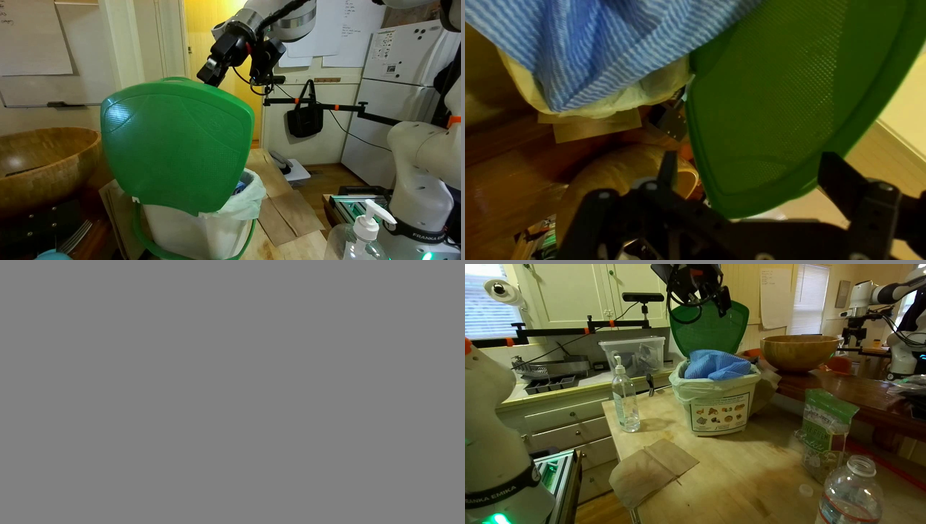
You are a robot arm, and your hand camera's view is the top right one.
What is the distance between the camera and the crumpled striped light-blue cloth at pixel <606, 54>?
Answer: Approx. 242 mm.
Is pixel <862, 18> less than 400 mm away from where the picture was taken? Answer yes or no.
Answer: Yes.
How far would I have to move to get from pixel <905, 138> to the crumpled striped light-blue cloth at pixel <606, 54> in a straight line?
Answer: Approx. 804 mm.
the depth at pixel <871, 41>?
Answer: Approx. 199 mm.
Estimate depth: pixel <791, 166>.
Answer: Approx. 252 mm.
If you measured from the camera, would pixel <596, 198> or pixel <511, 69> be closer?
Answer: Pixel <596, 198>.
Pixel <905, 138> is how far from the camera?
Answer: Approx. 714 mm.
